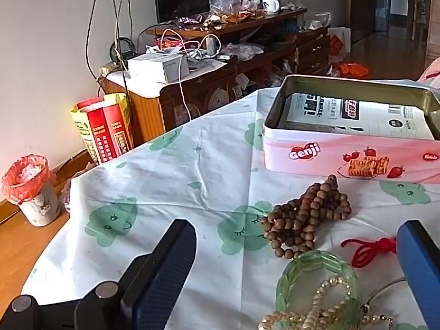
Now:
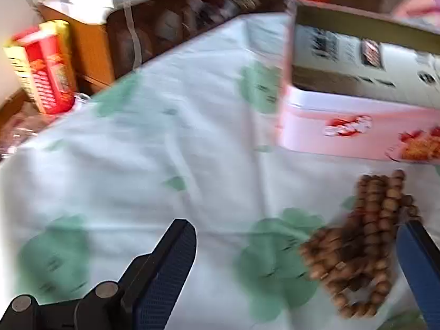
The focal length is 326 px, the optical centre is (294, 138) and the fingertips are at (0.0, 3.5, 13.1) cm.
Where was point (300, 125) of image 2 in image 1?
[273, 152]
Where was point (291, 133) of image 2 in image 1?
[270, 159]
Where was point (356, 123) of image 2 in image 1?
[309, 148]
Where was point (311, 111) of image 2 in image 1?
[278, 141]
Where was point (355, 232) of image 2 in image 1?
[292, 208]
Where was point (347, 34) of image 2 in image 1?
[332, 96]
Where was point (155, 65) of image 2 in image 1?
[192, 122]
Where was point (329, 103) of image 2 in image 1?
[291, 136]
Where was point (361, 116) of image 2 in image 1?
[312, 144]
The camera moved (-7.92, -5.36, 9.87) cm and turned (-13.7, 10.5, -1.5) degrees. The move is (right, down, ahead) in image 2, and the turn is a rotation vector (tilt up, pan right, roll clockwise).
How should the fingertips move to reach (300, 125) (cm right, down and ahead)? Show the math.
In image 1: (273, 152)
Lens distortion: small
With the camera's turn undone = (273, 152) rotated by (13.7, -10.5, 1.5) degrees = (211, 71)
Shift in x = 211 - 300 = -89 px
Pixels from centre = 211 - 294 = -83 px
Depth = (focal length * move right - pixels from centre * move ahead) / shift = (326 * (-7.92) - (-83) * 9.87) / (-89) = (-2581.92 - (-819.21)) / (-89) = -1762.71 / (-89) = 19.8 cm
Right of the camera = (x - centre x) * depth / focal length = (300 - 294) * 19.8 / 326 = 0.4 cm
Down from the camera = (y - centre y) * depth / focal length = (125 - 138) * 19.8 / 326 = -0.8 cm
From the fingertips = (right, down, depth) - fingertips = (0.4, -0.8, 19.8) - (0.0, 3.5, 13.1) = (0.4, -4.3, 6.7) cm
Would the fingertips close on that exact spot? no
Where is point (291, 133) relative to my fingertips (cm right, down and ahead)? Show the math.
In image 1: (270, 159)
Lens distortion: small
With the camera's turn undone = (270, 159) rotated by (13.7, -10.5, 1.5) degrees = (208, 78)
Shift in x = 208 - 291 = -83 px
Pixels from centre = 208 - 294 = -86 px
Depth = (focal length * move right - pixels from centre * move ahead) / shift = (326 * (-7.92) - (-86) * 9.87) / (-83) = (-2581.92 - (-848.82)) / (-83) = -1733.1 / (-83) = 20.9 cm
Right of the camera = (x - centre x) * depth / focal length = (291 - 294) * 20.9 / 326 = -0.2 cm
Down from the camera = (y - centre y) * depth / focal length = (133 - 138) * 20.9 / 326 = -0.3 cm
From the fingertips = (right, down, depth) - fingertips = (-0.2, -0.3, 20.9) - (0.0, 3.5, 13.1) = (-0.2, -3.8, 7.8) cm
Would the fingertips close on that exact spot? no
